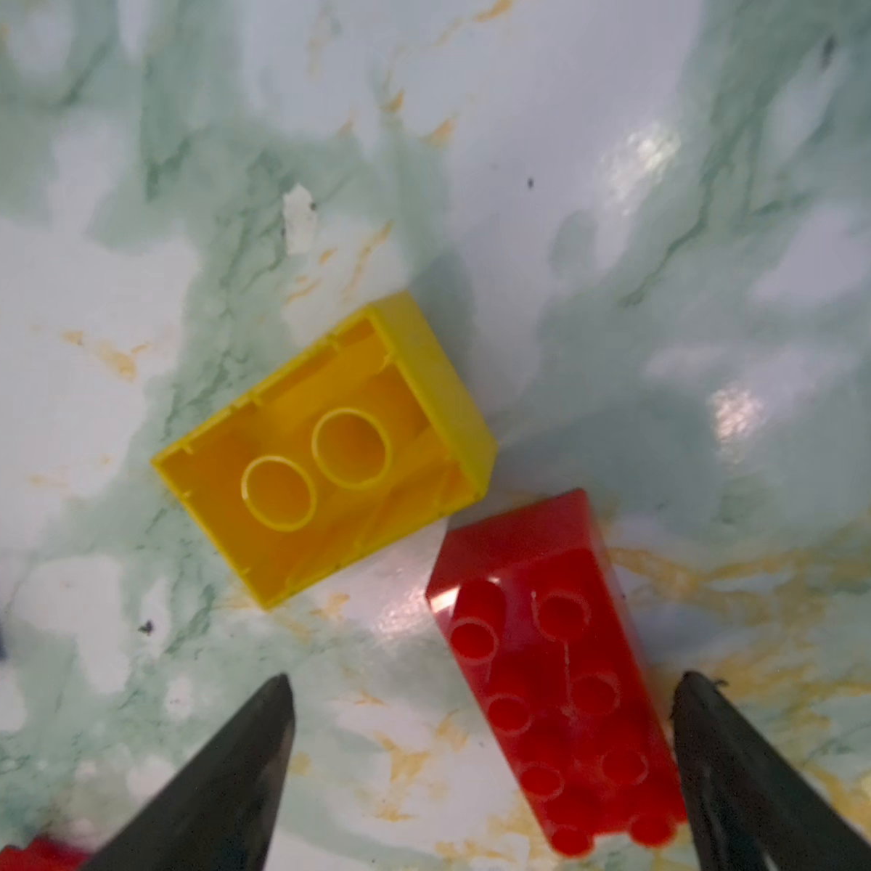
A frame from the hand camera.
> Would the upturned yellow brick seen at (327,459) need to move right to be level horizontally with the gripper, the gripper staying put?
yes
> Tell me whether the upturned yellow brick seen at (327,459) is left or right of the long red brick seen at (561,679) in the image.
left
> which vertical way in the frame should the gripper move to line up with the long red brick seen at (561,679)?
up
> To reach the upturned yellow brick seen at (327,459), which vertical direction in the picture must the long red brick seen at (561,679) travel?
up
